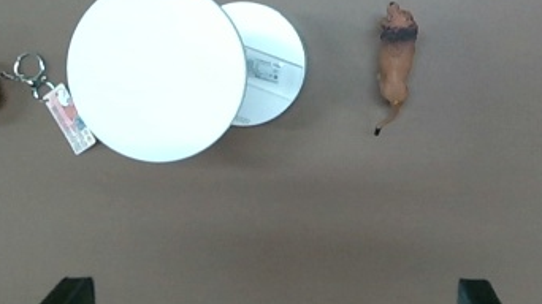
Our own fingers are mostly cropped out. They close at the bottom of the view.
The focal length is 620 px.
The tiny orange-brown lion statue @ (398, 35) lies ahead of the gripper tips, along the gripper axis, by 38.0 centimeters.
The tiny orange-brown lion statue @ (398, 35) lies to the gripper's right.
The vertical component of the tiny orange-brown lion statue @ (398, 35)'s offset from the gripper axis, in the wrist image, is 5.3 centimeters up.
